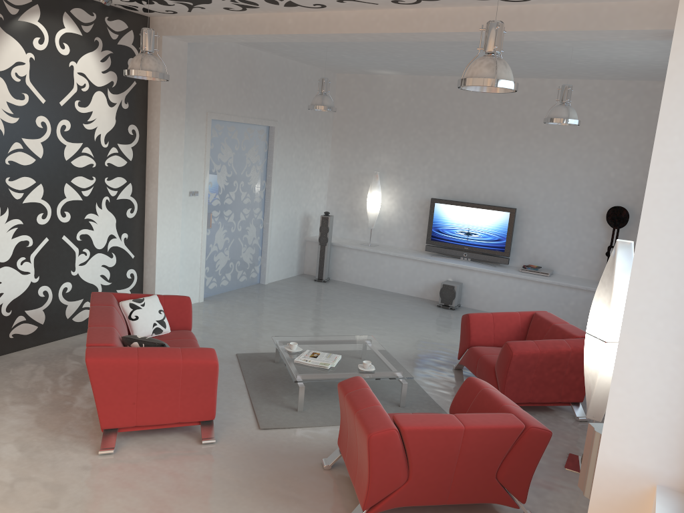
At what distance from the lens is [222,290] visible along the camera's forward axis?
8.70m

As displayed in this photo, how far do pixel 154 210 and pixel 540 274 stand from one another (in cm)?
549

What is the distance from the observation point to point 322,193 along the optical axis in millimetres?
10614

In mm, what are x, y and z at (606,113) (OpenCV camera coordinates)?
(3751, -2025, 8411)

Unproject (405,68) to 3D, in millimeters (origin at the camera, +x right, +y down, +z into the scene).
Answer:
(964, -2843, 8955)

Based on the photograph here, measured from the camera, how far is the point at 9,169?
5.50 m

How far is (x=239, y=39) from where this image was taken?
635 cm

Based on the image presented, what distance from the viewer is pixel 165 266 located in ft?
23.6

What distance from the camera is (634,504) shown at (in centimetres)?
213

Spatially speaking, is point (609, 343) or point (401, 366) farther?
point (401, 366)

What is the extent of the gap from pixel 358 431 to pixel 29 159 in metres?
4.21

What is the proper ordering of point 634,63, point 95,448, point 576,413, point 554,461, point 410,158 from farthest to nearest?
point 410,158
point 634,63
point 576,413
point 554,461
point 95,448

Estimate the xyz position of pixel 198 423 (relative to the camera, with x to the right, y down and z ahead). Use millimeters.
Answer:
(-1096, 1274, 4509)

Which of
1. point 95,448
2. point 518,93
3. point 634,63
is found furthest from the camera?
point 518,93

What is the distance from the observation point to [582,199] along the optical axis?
8.70 metres

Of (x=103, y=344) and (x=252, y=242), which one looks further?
(x=252, y=242)

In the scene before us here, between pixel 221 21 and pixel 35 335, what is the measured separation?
148 inches

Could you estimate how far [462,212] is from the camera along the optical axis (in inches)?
368

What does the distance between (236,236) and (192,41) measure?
2933 mm

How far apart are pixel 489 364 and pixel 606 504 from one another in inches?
135

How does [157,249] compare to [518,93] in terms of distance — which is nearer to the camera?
[157,249]

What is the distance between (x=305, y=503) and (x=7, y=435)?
2.28m

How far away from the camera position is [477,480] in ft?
11.9
